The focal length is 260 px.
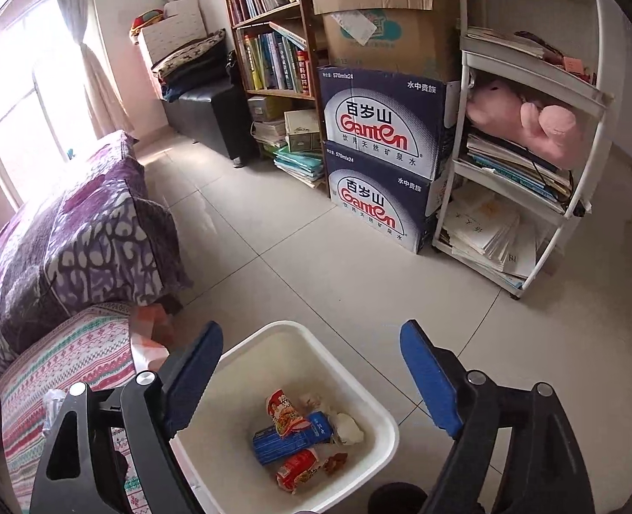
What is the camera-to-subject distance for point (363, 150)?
663 mm

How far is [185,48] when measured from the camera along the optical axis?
1.156 meters

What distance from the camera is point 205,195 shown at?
3.538 feet

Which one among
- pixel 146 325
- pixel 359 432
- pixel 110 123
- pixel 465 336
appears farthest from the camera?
pixel 110 123

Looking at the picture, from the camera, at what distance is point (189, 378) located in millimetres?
80

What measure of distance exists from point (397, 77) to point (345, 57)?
178mm

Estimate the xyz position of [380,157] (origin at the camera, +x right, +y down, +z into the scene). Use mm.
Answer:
(165, -253, 630)

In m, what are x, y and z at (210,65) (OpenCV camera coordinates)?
(-0.677, -1.230, 1.271)

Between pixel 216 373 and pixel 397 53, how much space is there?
65.8cm

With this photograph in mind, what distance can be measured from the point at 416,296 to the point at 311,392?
35.5 centimetres

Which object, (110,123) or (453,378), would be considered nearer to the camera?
(453,378)

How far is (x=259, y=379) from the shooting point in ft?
1.205

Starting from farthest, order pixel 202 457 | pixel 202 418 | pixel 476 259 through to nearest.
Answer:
pixel 476 259
pixel 202 418
pixel 202 457

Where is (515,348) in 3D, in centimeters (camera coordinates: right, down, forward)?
(49.3, 22.5, 48.7)

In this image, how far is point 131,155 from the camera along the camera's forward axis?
769 millimetres

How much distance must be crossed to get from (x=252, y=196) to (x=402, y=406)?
2.923 feet

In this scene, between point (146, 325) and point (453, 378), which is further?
point (146, 325)

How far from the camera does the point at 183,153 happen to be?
1.490 m

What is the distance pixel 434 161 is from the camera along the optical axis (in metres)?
0.512

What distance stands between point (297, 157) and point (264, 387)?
743 mm

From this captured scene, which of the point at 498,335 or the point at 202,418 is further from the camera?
the point at 498,335

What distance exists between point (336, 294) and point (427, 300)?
0.235 m

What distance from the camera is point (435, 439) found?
0.400 metres
